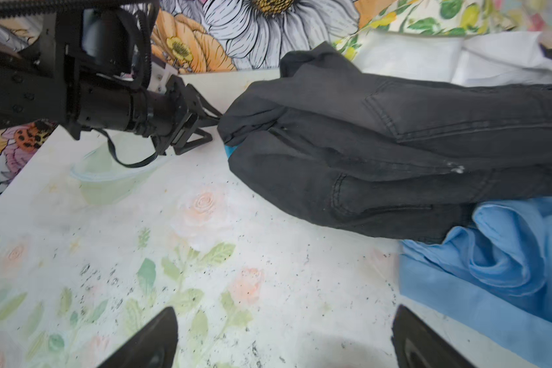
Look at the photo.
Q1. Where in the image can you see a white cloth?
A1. <435, 58>

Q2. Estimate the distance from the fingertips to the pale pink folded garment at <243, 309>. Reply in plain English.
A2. I don't see a pale pink folded garment.

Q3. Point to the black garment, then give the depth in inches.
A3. <401, 137>, 8.4 inches

